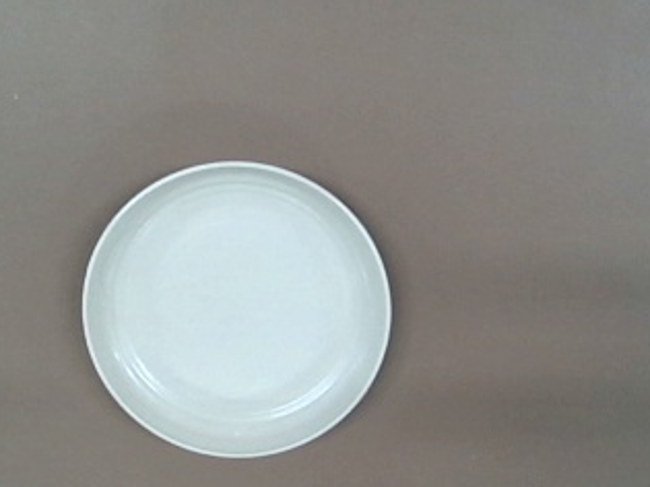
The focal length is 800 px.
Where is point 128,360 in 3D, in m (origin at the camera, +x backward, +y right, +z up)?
(-0.531, -0.132, -0.079)

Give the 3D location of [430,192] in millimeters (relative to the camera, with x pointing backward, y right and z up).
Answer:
(-525, 68, 32)

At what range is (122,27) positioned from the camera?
0.501m

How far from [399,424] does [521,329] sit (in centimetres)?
10.6

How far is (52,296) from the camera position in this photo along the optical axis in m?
0.531

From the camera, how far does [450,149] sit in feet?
1.708

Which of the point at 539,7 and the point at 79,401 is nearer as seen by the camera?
the point at 539,7

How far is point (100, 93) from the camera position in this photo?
0.508 meters

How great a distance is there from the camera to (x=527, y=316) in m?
0.541

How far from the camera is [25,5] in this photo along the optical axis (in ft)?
1.629

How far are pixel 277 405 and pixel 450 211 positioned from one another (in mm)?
176

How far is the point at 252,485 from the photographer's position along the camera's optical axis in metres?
0.560

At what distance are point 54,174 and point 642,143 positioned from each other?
0.379 m

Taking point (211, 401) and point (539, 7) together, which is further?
point (211, 401)

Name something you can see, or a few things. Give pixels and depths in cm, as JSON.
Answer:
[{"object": "beige plate", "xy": [236, 310], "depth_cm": 53.3}]

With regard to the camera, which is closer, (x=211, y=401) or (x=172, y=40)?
(x=172, y=40)

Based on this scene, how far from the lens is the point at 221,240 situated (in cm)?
52.3

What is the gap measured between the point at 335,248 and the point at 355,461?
155 millimetres
